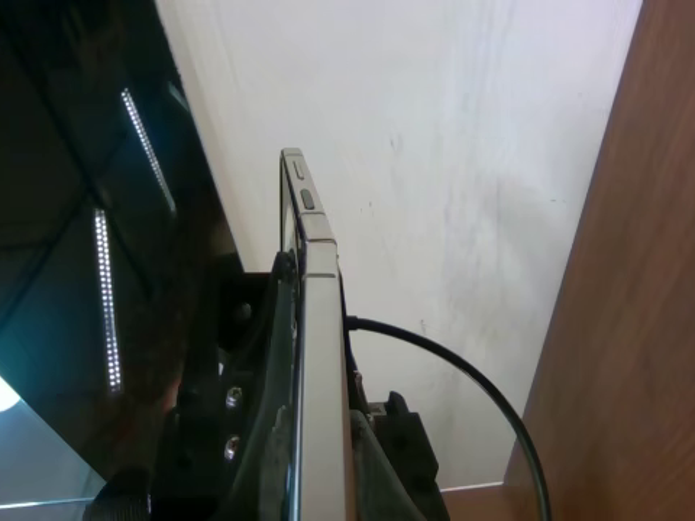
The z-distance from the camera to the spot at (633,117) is 415 millimeters.
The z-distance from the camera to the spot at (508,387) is 754 millimeters.
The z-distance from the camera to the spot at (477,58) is 404 millimeters.
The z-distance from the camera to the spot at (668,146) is 376 millimeters.
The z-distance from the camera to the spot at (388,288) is 587 millimeters.
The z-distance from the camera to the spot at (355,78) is 409 millimeters.
